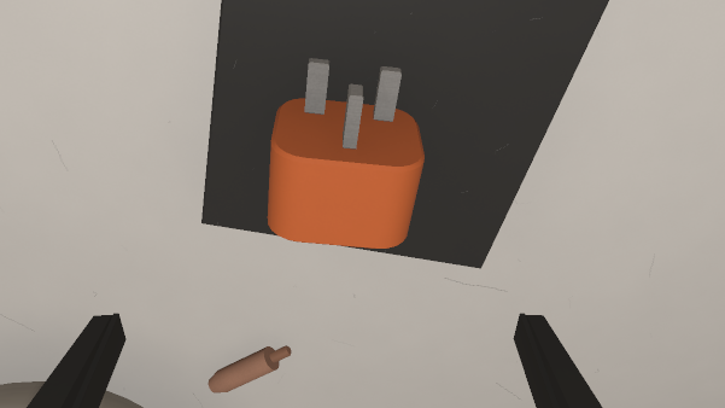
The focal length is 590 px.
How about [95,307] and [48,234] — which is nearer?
[48,234]

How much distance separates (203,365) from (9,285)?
101 millimetres

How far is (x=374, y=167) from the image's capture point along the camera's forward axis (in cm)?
16.6

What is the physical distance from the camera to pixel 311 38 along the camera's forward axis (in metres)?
0.182

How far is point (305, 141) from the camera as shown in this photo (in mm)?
171

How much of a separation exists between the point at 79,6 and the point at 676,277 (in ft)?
0.904

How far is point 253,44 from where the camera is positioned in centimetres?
18.3

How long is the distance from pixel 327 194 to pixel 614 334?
0.668ft

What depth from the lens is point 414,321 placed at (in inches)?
11.52

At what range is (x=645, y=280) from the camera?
0.279 m

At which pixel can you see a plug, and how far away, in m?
(346,169), 0.165 m

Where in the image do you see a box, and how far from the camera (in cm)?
(452, 86), 19.3 cm

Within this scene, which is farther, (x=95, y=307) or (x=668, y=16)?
(x=95, y=307)

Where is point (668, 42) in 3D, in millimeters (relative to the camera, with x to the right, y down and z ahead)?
(108, -57, 208)

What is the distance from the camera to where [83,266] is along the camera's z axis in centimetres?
26.6

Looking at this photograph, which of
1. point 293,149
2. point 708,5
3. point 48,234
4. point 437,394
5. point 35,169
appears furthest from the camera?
point 437,394

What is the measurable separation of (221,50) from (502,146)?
0.101 m

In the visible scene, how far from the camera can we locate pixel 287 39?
0.182 metres

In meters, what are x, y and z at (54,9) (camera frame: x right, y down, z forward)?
(-0.104, -0.066, 0.196)
